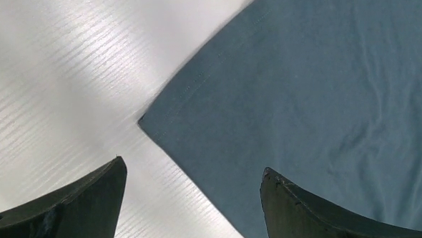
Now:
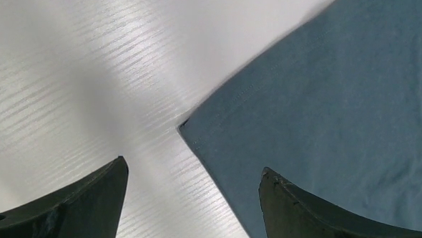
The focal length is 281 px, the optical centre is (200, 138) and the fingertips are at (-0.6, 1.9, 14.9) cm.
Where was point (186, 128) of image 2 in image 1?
[145, 122]
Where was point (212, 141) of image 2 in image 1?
[173, 130]
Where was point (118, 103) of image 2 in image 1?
[78, 105]
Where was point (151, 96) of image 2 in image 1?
[107, 96]
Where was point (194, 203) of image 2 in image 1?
[166, 192]
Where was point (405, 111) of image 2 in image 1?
[354, 79]
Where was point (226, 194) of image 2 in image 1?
[195, 179]
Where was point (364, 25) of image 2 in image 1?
[302, 3]
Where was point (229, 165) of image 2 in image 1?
[193, 151]
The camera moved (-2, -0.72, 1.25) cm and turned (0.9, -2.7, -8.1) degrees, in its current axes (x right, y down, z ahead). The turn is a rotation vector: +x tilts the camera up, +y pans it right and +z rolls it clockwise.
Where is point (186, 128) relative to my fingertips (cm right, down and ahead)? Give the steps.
Match in image 1: (145, 122)
Lens distortion: small
With the camera's turn undone = (145, 122) rotated by (-0.9, 2.7, 8.1) degrees = (161, 120)
Parallax in x = 161 - 186 = -25 px
Pixels from centre = 161 - 200 = -39 px
Depth = (focal length * move right - pixels from centre * move ahead) / parallax = (281 * (-2) - (-39) * 1.25) / (-25) = (-562 - (-48.75)) / (-25) = -513.25 / (-25) = 20.5 cm
Right of the camera = (x - centre x) * depth / focal length = (186 - 200) * 20.5 / 281 = -1.0 cm
Down from the camera = (y - centre y) * depth / focal length = (128 - 138) * 20.5 / 281 = -0.7 cm
Offset = (right, down, depth) - fingertips = (-1.0, -0.7, 20.5) - (-0.6, 1.9, 14.9) = (-0.4, -2.6, 5.6) cm
Between the fingers? no
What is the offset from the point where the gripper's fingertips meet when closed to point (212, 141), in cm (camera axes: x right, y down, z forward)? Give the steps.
Match in image 1: (173, 130)
Lens distortion: small
With the camera's turn undone = (173, 130) rotated by (-0.9, 2.7, 8.1) degrees = (187, 132)
Parallax in x = 187 - 212 = -25 px
Pixels from centre = 187 - 200 = -13 px
Depth = (focal length * move right - pixels from centre * move ahead) / parallax = (281 * (-2) - (-13) * 1.25) / (-25) = (-562 - (-16.25)) / (-25) = -545.75 / (-25) = 21.8 cm
Right of the camera = (x - centre x) * depth / focal length = (212 - 200) * 21.8 / 281 = 0.9 cm
Down from the camera = (y - centre y) * depth / focal length = (141 - 138) * 21.8 / 281 = 0.2 cm
Offset = (right, down, depth) - fingertips = (0.9, 0.2, 21.8) - (-0.6, 1.9, 14.9) = (1.5, -1.7, 6.9) cm
Between the fingers? no
